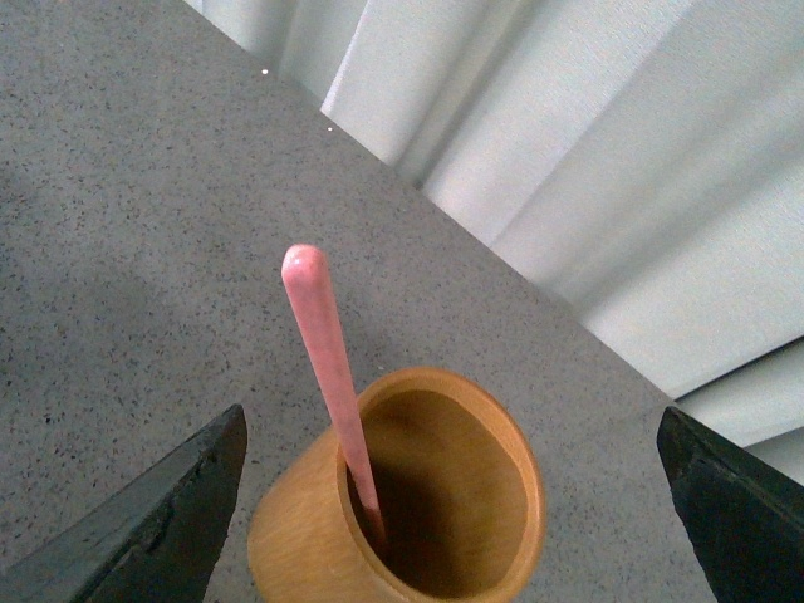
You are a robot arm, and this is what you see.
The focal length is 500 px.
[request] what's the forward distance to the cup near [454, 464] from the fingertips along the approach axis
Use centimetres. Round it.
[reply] Approximately 7 centimetres.
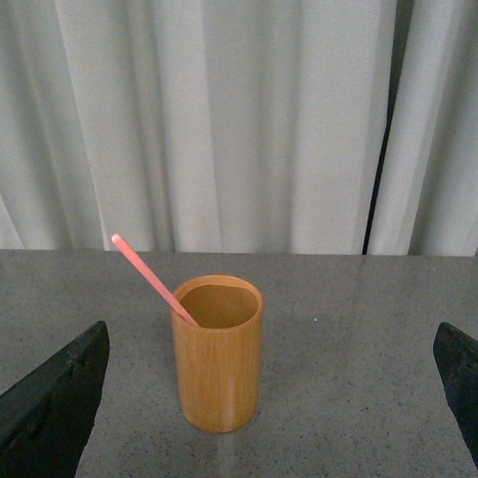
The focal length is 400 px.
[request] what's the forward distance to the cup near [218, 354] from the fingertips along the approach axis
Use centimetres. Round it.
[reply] Approximately 16 centimetres.
